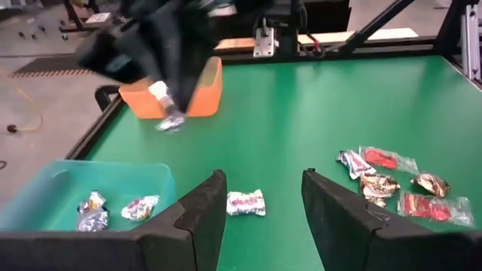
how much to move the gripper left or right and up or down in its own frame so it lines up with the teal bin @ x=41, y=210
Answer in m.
Left: 0.274 metres, down: 0.141 metres.

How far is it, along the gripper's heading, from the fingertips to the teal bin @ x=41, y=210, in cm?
16.6 centimetres.

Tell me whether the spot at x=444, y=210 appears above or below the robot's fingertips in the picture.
Below.

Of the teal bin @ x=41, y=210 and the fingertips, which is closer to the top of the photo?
The fingertips.

